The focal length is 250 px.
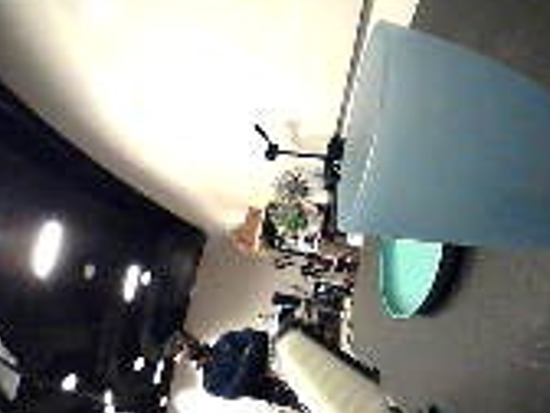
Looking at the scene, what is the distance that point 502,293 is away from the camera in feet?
0.562

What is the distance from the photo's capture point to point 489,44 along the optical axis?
0.692ft

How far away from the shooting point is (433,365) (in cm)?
25.4

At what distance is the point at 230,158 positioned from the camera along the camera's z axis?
1851 millimetres

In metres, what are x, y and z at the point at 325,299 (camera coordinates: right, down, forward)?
(1.035, 1.981, 5.099)

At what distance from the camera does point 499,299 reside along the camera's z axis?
0.174m

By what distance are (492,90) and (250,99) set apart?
123.2 centimetres

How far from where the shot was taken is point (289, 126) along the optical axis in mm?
1316

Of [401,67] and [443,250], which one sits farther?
[443,250]

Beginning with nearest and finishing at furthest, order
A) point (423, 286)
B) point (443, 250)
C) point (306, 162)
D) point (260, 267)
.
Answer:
point (443, 250), point (423, 286), point (306, 162), point (260, 267)

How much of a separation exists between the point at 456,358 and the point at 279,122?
1.272 m

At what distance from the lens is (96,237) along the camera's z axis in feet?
10.317

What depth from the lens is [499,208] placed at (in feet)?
0.206

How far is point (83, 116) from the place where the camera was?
5.546 ft

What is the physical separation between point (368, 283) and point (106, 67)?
1.585 m

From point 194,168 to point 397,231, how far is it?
2.267 metres

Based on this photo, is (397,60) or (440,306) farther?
(440,306)

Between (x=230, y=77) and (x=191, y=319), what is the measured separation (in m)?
5.572

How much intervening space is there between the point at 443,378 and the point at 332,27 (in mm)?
921

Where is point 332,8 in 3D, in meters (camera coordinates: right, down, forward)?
(0.166, -0.606, 0.618)

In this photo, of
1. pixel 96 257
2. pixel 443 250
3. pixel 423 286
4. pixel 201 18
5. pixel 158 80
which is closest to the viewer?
pixel 443 250

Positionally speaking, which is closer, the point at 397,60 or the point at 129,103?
the point at 397,60

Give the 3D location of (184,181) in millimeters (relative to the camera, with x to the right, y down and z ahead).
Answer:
(-961, -248, 2610)
